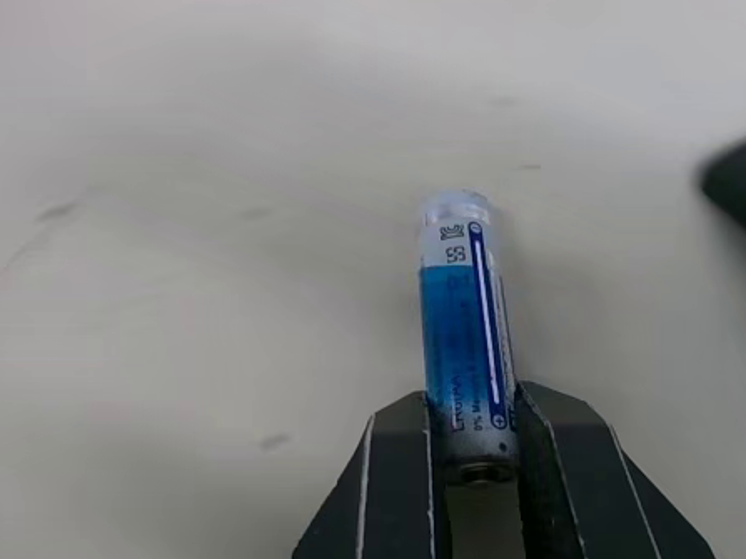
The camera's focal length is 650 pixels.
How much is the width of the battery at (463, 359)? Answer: About 13 millimeters
